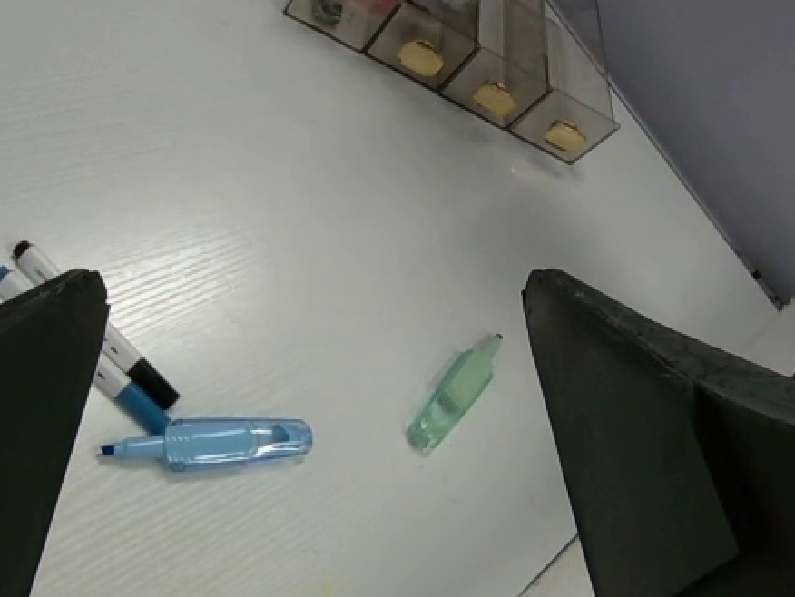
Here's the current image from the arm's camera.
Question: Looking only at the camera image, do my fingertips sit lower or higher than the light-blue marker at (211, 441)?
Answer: higher

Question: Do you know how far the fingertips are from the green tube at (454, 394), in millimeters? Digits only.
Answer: 358

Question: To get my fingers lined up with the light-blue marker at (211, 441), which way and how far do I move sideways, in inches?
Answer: left by 2.5

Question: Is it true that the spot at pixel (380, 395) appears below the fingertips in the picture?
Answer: yes

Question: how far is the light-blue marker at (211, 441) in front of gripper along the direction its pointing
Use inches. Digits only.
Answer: 2.3

